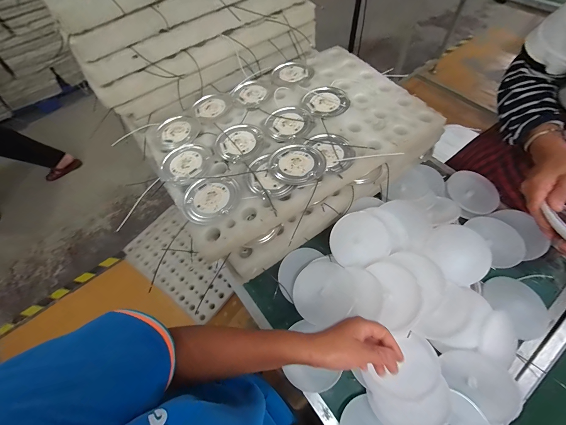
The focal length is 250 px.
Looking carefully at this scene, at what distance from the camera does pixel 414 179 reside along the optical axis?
0.610 metres

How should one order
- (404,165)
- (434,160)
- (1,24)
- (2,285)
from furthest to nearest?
1. (1,24)
2. (2,285)
3. (434,160)
4. (404,165)

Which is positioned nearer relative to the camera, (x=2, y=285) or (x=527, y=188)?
(x=527, y=188)

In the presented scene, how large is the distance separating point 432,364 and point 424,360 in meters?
0.011

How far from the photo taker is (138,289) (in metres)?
1.177

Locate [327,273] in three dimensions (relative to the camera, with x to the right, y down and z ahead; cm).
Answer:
(8.6, 11.7, 48.3)

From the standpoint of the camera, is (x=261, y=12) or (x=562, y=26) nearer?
(x=562, y=26)

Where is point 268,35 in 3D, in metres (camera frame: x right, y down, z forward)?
(-0.035, -0.434, 0.624)

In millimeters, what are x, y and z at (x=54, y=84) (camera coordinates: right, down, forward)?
(-1873, -1051, 2078)

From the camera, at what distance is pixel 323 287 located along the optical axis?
18.74 inches

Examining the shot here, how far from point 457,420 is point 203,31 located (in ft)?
2.809

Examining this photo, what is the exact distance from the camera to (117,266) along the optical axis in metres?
1.401

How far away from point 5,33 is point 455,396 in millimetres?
2961

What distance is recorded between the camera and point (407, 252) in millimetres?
465

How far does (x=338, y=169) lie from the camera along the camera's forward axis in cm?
46.7

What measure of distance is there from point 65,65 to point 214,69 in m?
2.289

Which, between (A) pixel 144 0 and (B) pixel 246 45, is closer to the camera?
(A) pixel 144 0

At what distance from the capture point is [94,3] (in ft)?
1.378

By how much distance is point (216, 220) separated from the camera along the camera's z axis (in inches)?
16.99

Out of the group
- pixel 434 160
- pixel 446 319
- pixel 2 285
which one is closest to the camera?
pixel 446 319

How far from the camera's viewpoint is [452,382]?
1.357 feet

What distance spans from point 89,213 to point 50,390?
6.030ft

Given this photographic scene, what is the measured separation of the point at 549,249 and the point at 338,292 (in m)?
0.443
